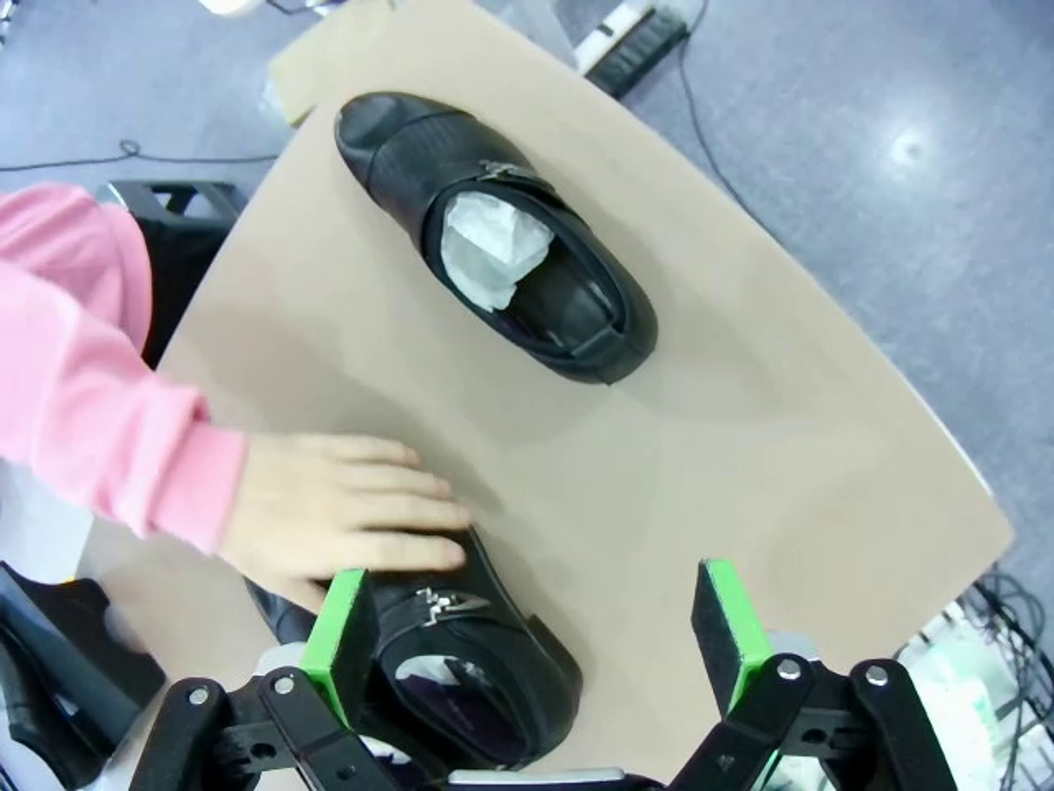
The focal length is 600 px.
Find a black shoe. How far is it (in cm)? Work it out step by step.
Pixel: (577, 313)
Edge pixels: (442, 280), (548, 185)
Apparent size = sqrt((548 - 442)^2 + (280 - 185)^2) = 142 px
Physical size: about 7.7 cm
Depth = focal length * physical size / apparent size = 600 * 7.7 / 142 = 32.5 cm
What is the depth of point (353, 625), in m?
0.118
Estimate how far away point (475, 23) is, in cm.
36.8
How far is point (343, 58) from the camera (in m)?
1.114
